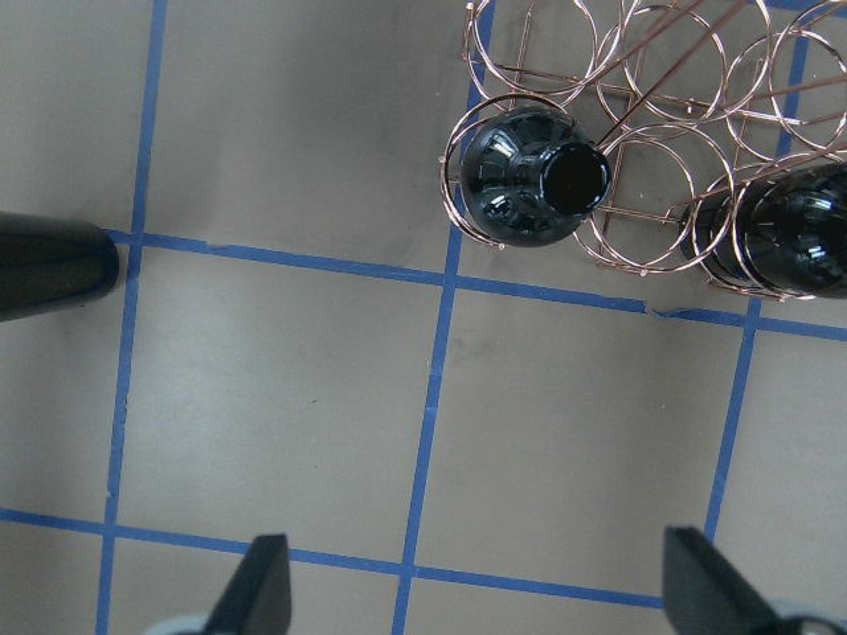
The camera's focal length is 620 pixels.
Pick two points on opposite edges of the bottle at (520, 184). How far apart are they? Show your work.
Actual span ~ 6.7 cm
Edges: (479, 226), (577, 128)
Span in pixels = sqrt((577 - 479)**2 + (226 - 128)**2) = 139 px
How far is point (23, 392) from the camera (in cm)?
49.0
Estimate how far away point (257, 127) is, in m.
0.467
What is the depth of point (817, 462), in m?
0.491
